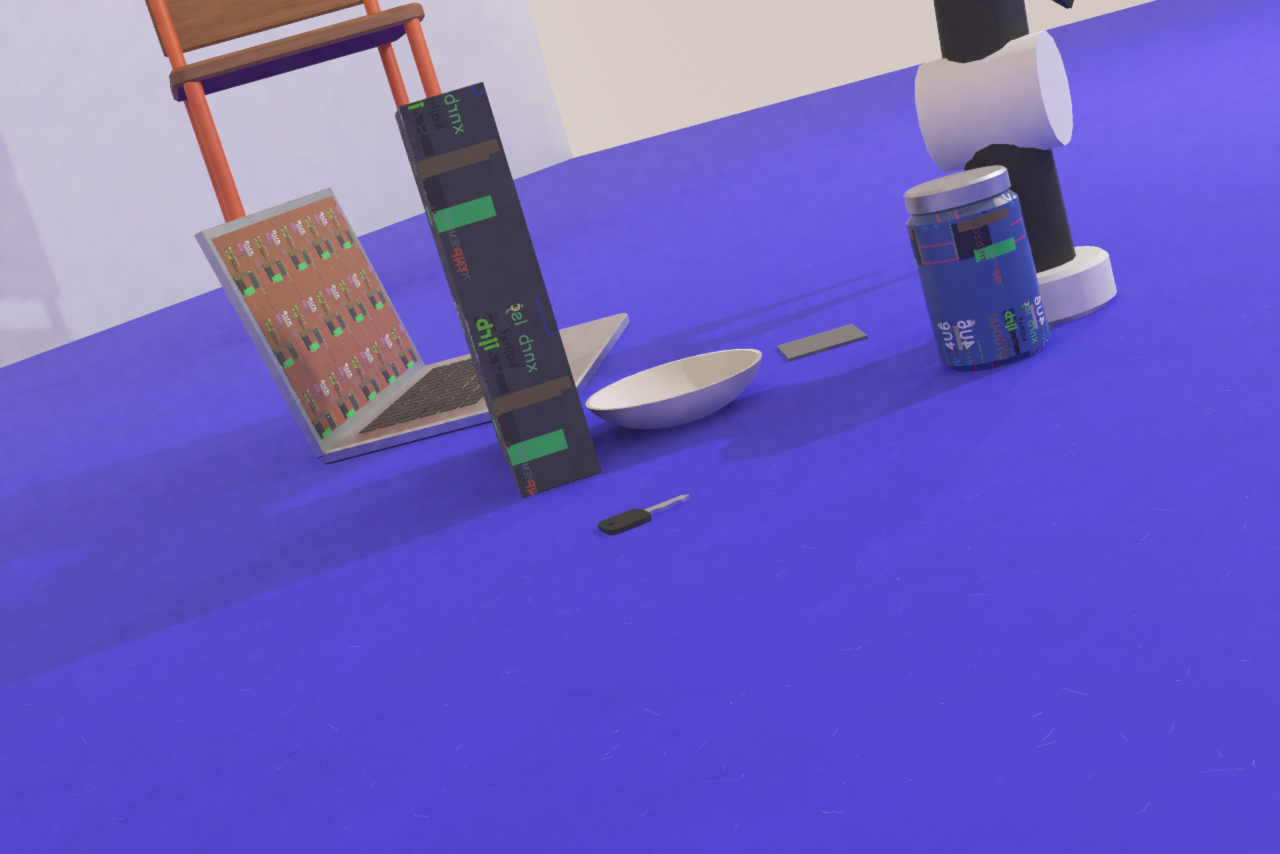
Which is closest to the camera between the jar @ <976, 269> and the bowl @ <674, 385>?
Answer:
jar
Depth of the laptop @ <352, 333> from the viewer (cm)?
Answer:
152
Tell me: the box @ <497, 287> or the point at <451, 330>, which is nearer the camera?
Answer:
box @ <497, 287>
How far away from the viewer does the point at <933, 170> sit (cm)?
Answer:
219
